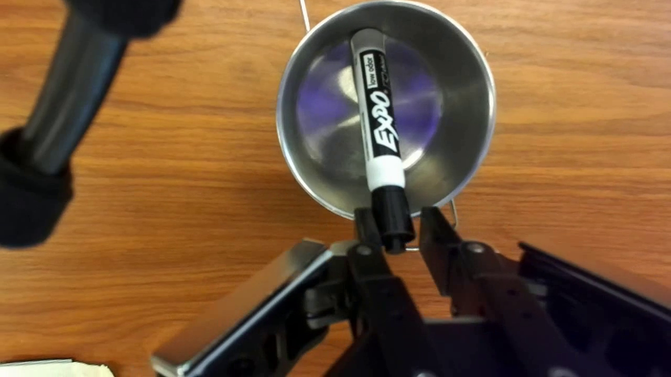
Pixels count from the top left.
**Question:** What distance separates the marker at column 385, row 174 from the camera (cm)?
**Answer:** Its depth is about 17.0 cm.

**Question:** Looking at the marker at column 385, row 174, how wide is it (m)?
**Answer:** 0.016 m wide.

